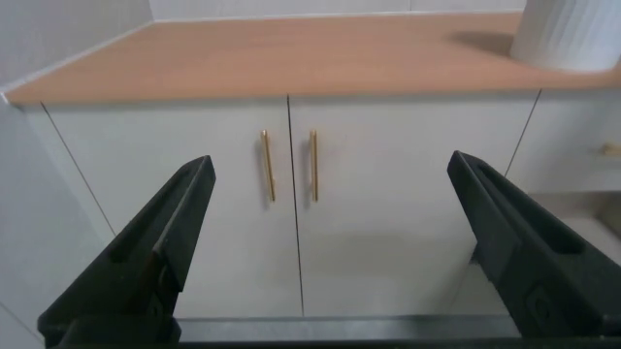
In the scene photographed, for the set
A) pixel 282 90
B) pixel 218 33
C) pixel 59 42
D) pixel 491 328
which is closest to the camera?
pixel 282 90

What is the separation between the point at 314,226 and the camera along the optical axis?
68.4 cm

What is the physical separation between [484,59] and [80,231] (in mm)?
855

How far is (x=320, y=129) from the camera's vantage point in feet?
1.764

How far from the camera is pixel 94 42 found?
27.11 inches

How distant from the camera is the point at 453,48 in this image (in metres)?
0.638

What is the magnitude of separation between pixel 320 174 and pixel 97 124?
0.392 m

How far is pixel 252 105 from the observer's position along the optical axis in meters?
0.506

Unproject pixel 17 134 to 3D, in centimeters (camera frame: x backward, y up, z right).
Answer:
(-50.3, 6.9, -47.3)

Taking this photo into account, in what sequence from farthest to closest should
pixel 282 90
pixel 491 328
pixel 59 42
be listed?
pixel 491 328
pixel 59 42
pixel 282 90

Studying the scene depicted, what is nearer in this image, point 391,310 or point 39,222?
point 39,222

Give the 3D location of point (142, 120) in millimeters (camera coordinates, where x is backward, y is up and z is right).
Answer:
(-519, 94, -278)

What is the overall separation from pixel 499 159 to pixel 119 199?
2.413ft

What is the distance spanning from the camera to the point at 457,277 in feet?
2.656

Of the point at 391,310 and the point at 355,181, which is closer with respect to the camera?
the point at 355,181

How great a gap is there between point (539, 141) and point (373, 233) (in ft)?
1.184

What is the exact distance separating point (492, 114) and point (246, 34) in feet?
1.941

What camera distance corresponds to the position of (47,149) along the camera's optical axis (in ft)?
1.816

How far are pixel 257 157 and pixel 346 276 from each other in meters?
0.416

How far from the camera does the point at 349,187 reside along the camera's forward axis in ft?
2.034

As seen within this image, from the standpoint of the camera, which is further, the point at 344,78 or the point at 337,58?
the point at 337,58

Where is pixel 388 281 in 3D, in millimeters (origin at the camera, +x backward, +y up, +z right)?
(-817, -271, 202)

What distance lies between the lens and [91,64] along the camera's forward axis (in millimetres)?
604
